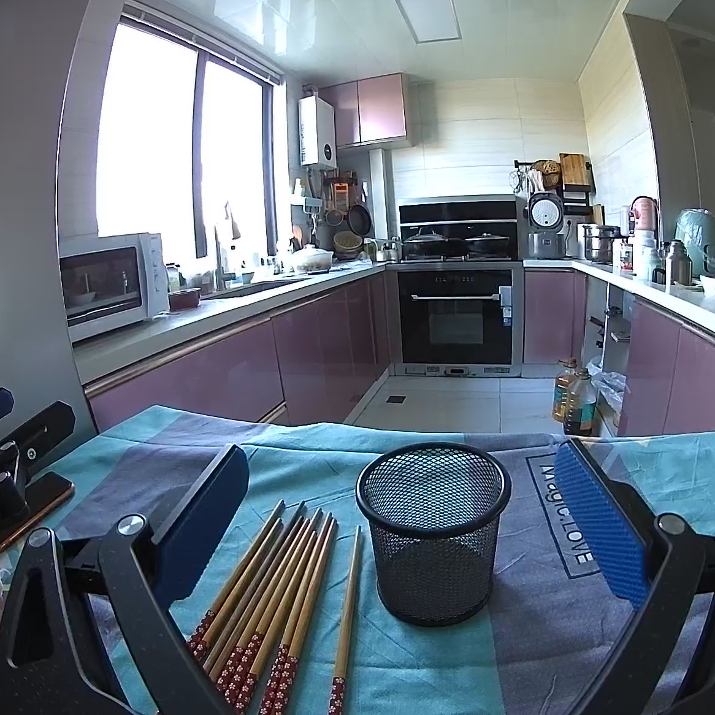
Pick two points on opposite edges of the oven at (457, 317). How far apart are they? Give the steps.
True size ~ 79.1 cm
Edges: (400, 317), (521, 319)
Size in the image = sqrt((521 - 400)**2 + (319 - 317)**2) = 121 px
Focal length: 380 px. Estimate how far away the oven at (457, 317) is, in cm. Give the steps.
Distance = focal length * true size / size in the image = 380 * 79.1 / 121 = 248.4 cm
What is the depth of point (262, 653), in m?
0.159
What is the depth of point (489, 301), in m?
2.335
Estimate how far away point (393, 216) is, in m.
2.796
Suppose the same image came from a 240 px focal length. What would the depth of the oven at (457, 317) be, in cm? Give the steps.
Distance = focal length * true size / size in the image = 240 * 79.1 / 121 = 156.9 cm
